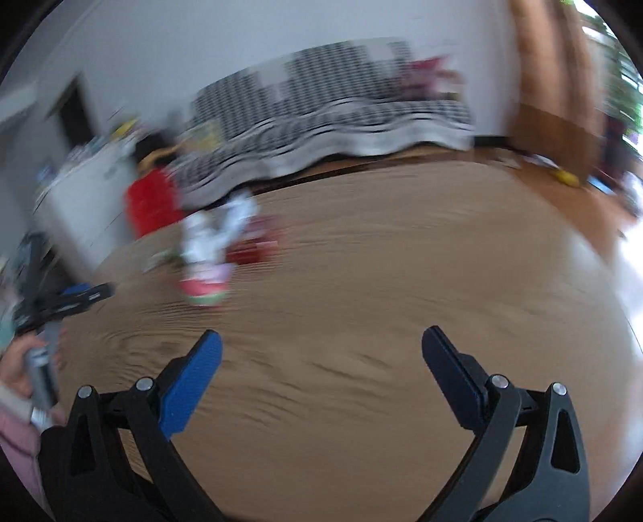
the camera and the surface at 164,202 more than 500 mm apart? Yep.
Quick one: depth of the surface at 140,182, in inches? Close to 37 in.
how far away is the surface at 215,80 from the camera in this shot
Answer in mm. Roughly 1234 mm from the viewpoint.
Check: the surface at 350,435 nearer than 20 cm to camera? Yep.
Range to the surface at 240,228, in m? Somewhere near 0.36 m.
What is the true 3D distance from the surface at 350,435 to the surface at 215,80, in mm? Around 1916 mm, point to point.
